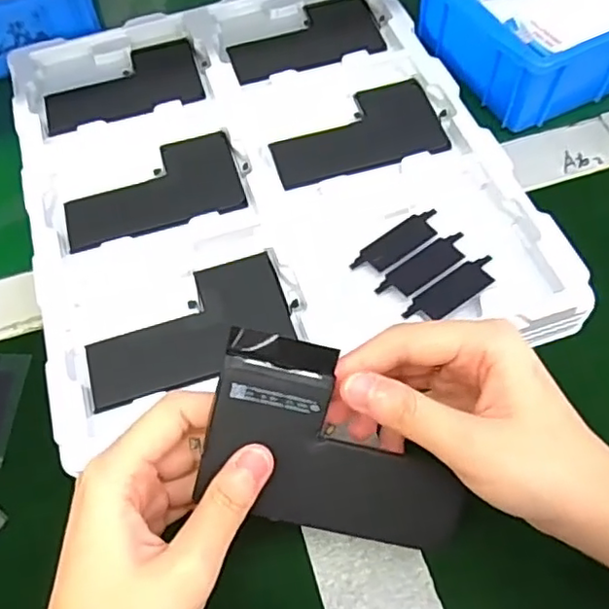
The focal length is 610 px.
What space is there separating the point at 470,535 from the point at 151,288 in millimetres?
201

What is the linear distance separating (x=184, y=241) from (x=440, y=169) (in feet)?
0.515

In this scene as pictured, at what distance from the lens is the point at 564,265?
321 mm

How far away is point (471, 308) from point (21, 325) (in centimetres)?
25.2

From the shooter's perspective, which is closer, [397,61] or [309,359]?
[309,359]

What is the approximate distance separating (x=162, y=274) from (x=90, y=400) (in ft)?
0.257

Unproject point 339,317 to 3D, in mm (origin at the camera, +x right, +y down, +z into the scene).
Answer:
(17, 7, 311)

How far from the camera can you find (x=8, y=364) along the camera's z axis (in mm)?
333

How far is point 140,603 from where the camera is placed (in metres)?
0.198

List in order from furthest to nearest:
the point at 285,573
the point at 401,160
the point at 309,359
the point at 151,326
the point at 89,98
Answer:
the point at 89,98 > the point at 401,160 > the point at 151,326 > the point at 285,573 > the point at 309,359

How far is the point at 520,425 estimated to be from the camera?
224 mm

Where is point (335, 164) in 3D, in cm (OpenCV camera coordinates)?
(1.8, -8.4, 36.6)

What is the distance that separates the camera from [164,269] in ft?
1.089

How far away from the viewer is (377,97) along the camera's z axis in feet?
1.311

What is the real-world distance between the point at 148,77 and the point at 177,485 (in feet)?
0.950

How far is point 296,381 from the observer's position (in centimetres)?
23.2

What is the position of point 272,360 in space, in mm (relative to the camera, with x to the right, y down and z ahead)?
(-12, 21, 231)

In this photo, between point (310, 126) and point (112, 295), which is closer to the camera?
point (112, 295)

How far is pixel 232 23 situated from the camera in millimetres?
441

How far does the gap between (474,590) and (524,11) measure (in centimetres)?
39.6

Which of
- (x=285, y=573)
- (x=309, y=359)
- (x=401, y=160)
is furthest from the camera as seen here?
(x=401, y=160)

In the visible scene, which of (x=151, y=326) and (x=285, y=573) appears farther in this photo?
(x=151, y=326)

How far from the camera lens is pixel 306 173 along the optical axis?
1.189 feet
